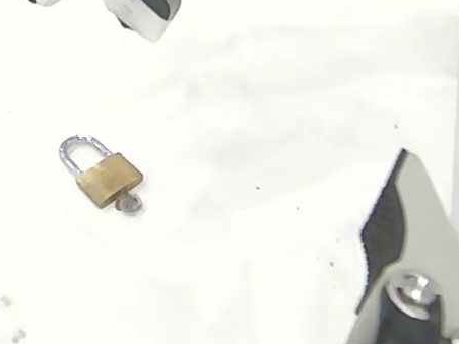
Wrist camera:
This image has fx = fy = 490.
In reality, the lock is four centimetres wide.
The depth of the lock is thirty-nine centimetres.
